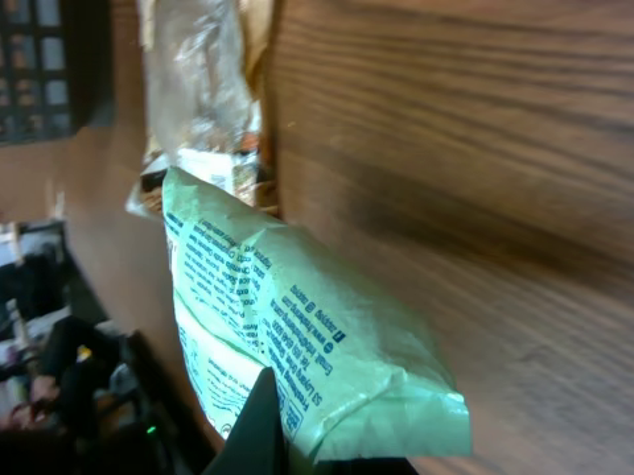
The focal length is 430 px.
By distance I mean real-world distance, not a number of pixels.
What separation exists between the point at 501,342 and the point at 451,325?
2.0 cm

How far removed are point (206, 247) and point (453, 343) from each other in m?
0.101

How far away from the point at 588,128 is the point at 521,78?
2.5 cm

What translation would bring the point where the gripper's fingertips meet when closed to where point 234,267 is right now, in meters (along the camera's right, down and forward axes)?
(-0.022, -0.027, 0.012)

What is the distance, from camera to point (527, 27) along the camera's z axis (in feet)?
0.404

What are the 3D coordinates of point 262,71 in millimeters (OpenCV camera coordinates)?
(-29, -89, 230)

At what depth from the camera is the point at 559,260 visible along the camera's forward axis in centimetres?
12.7

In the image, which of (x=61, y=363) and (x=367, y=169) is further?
(x=61, y=363)

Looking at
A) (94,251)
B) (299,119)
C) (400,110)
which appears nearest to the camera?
(400,110)

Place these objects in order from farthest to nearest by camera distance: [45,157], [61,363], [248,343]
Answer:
[61,363]
[45,157]
[248,343]

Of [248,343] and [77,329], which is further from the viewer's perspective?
[77,329]

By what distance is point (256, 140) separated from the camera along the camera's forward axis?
22.3 cm

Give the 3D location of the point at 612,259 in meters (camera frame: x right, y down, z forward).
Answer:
(0.082, 0.006, 0.116)

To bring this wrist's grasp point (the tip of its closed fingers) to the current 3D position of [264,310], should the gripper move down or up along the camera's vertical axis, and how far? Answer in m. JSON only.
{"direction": "up", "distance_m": 0.019}

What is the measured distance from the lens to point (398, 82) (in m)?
0.163

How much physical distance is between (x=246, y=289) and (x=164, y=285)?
0.347m

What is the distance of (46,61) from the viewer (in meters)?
0.387

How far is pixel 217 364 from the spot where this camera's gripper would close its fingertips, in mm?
37

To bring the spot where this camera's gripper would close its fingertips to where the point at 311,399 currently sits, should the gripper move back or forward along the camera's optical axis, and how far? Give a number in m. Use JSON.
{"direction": "back", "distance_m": 0.025}

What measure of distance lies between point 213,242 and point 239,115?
127mm

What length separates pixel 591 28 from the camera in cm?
11.1

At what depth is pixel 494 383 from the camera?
151 millimetres

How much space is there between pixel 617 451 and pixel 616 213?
71 mm

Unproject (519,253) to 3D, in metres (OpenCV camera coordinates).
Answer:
(0.066, 0.005, 0.137)

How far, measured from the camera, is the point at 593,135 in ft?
0.375

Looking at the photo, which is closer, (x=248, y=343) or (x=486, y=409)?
(x=248, y=343)

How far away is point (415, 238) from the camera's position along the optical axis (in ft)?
0.553
